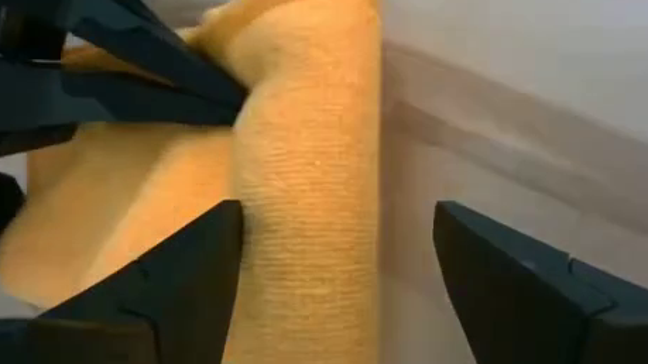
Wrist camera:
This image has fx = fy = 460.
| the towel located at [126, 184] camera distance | 148 mm |
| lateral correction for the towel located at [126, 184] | left |
